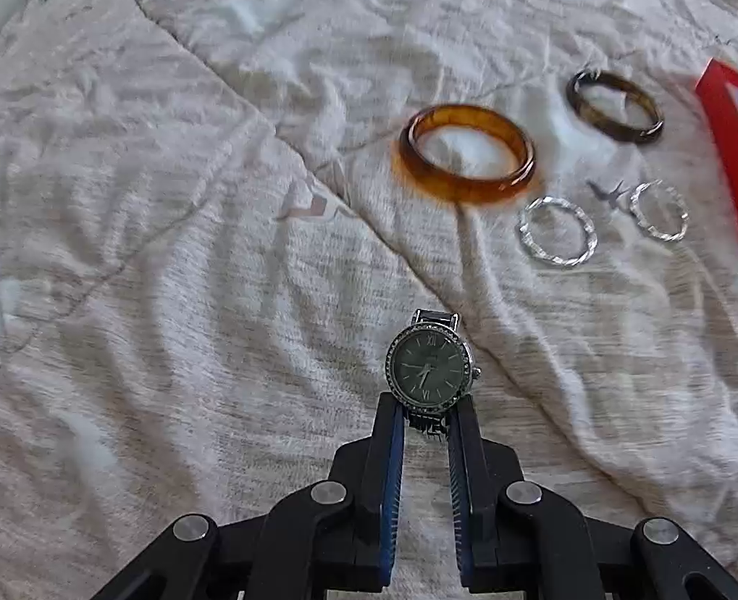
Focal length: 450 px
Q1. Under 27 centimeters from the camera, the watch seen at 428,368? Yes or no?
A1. yes

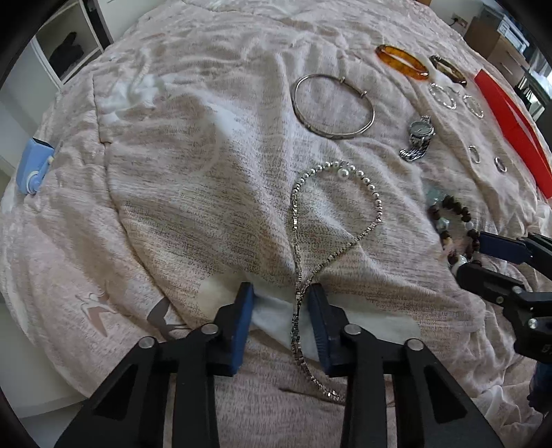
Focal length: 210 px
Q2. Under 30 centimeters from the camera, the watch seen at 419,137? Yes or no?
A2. yes

